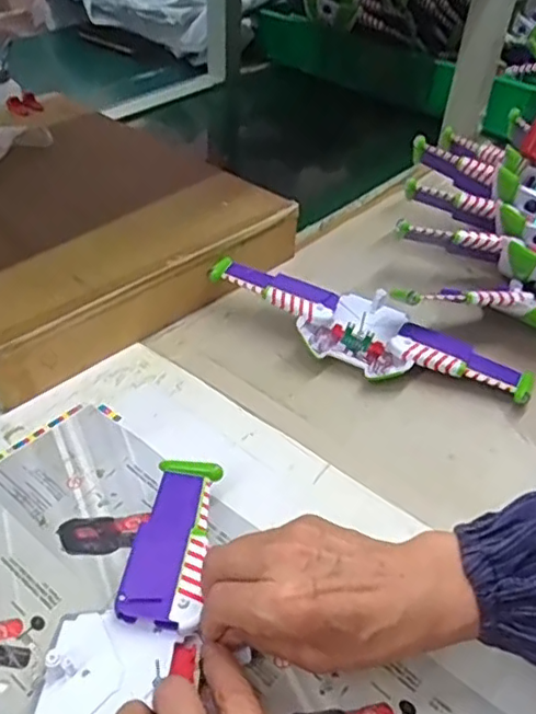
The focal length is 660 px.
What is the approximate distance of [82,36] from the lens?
1.271 m

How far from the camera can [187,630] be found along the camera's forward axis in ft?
1.198

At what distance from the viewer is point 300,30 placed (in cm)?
110.8

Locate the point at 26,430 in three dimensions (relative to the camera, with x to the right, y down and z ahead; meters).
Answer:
(-0.188, 0.058, 0.508)

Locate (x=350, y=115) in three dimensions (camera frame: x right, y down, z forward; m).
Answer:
(0.135, -0.398, 1.119)

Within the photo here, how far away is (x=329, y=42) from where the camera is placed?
109.0cm

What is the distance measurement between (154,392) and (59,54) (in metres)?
1.060

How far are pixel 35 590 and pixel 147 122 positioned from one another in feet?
3.109

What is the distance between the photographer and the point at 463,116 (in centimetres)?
94.2

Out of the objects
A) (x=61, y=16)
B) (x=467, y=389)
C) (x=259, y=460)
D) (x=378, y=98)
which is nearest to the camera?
(x=259, y=460)

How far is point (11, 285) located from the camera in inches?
21.42

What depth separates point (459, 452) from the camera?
20.42 inches

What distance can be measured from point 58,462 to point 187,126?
2.731 feet

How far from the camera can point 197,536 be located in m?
0.409

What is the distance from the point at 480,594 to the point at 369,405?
9.03 inches

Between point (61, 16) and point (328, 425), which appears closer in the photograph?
point (328, 425)

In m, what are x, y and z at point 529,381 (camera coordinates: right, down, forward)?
(0.221, 0.022, 0.570)

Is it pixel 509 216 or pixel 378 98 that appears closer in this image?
pixel 509 216

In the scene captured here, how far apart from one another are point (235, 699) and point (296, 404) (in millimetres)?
264

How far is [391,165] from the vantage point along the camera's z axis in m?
1.153

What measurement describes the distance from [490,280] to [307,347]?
0.246 metres

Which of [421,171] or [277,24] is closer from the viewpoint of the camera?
[421,171]

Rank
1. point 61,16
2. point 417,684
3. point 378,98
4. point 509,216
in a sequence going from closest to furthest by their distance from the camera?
point 417,684 → point 509,216 → point 378,98 → point 61,16
